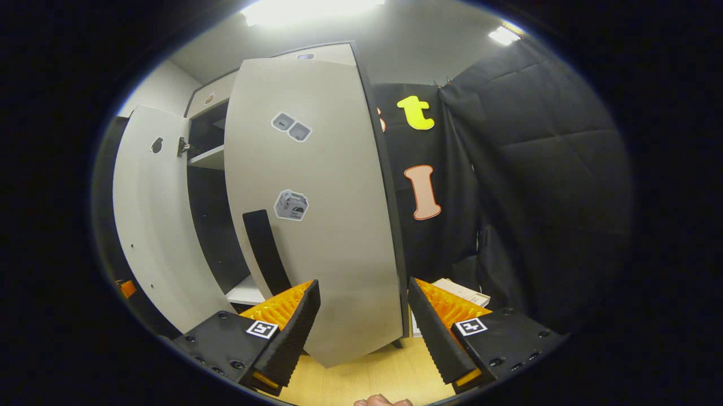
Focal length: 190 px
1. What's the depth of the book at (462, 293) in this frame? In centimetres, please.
About 50.7 cm.
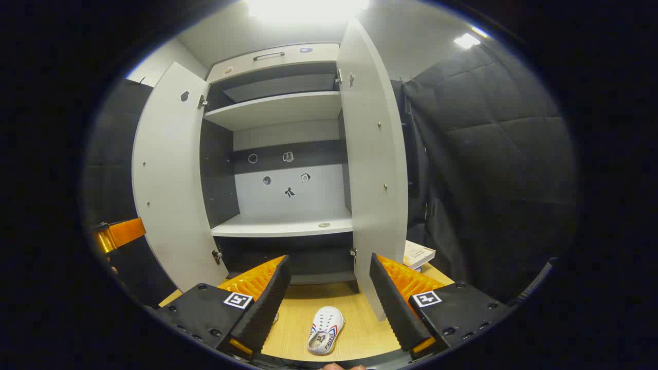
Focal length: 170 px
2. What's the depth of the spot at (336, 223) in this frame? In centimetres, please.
About 48.3 cm.
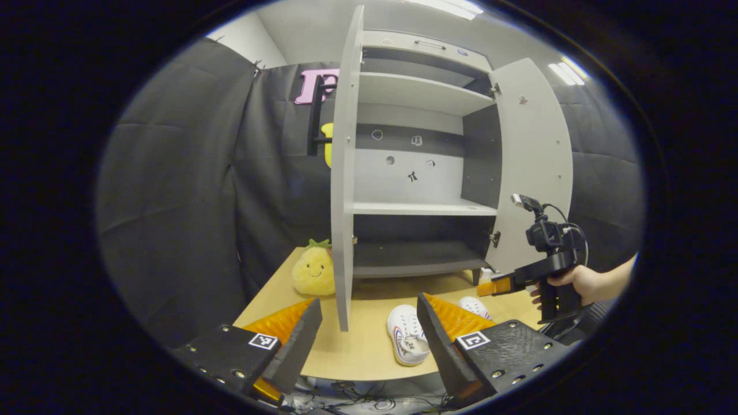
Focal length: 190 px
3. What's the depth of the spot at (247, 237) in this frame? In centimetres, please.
About 86.3 cm.
